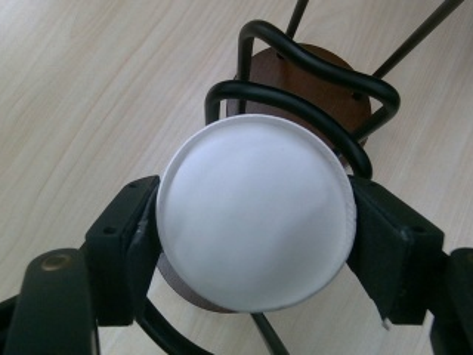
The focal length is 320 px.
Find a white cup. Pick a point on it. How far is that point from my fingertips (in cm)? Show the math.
Where the fingertips would meet: at (246, 199), depth ~ 11.4 cm
White cup: at (253, 210), depth ~ 8.2 cm
Forward = object depth - fingertip depth = 8.2 - 11.4 = -3.2 cm
Right of the fingertips ~ -0.1 cm
Down from the fingertips ~ 0.1 cm
Total distance = sqrt(forward**2 + right**2 + down**2) = sqrt((-3.2)**2 + (-0.1)**2 + 0.1**2) = 3.2 cm
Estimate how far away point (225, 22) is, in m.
0.260
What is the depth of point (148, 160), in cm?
23.7
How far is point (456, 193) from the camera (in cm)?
23.5
